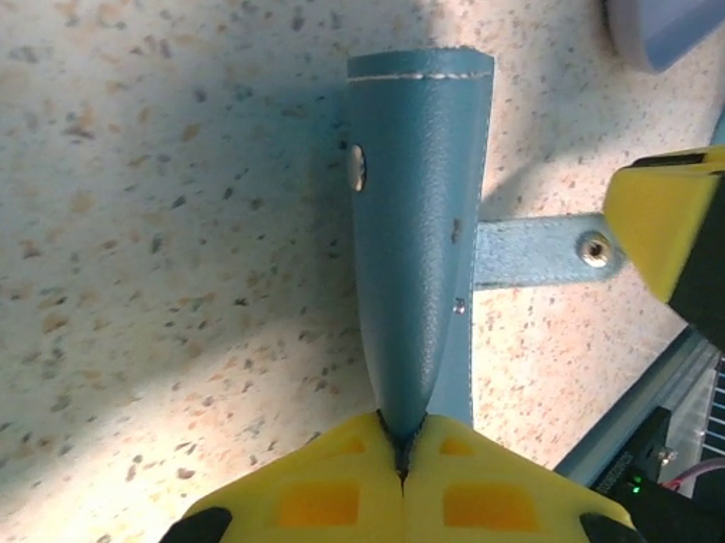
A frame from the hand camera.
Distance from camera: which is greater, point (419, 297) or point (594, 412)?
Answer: The farther one is point (594, 412).
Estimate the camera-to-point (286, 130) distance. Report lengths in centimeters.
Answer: About 11.1 cm.
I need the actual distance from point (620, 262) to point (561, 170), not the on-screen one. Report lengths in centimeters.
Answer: I get 5.8 cm.
